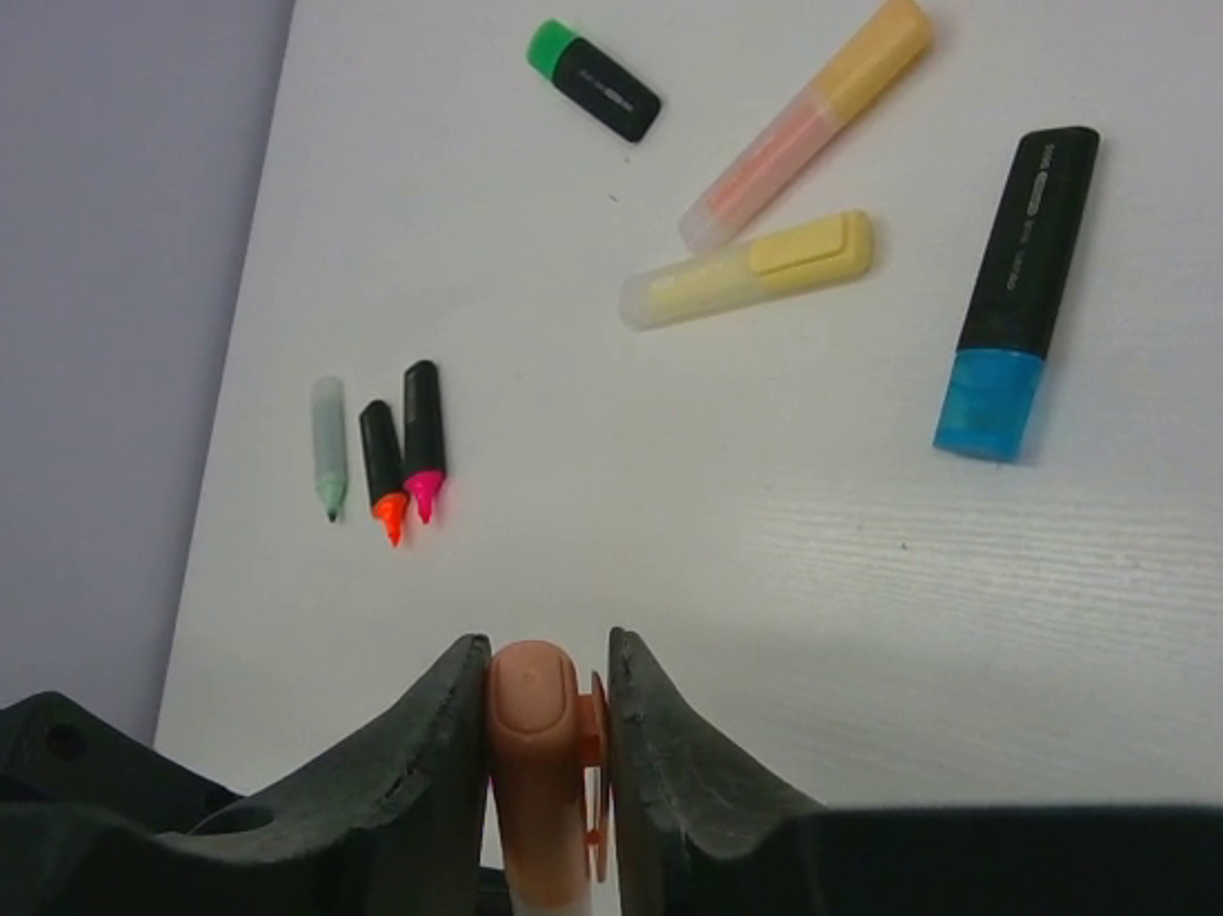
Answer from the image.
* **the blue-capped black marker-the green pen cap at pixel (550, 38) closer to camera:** the blue-capped black marker
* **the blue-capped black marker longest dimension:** 10.4 centimeters
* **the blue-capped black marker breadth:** 2.5 centimeters
